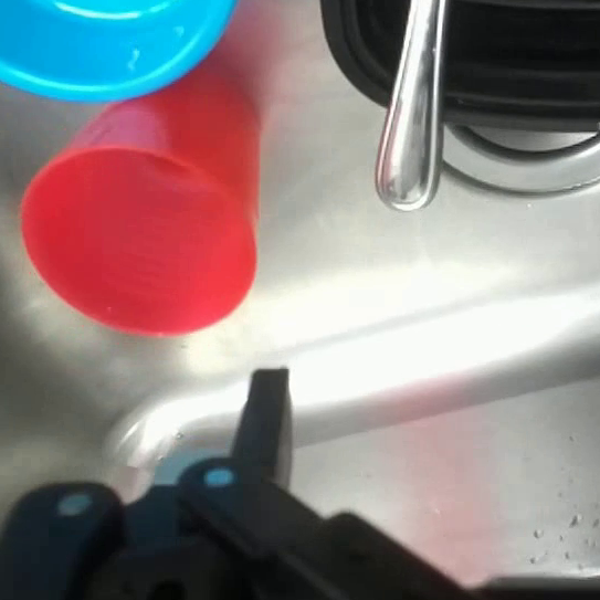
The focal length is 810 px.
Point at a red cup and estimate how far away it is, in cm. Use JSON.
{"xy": [143, 200], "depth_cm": 26.6}
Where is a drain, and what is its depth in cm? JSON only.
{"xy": [536, 164], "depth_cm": 33.1}
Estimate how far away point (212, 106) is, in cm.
29.4
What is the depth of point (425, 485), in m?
0.357
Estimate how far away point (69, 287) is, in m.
0.278
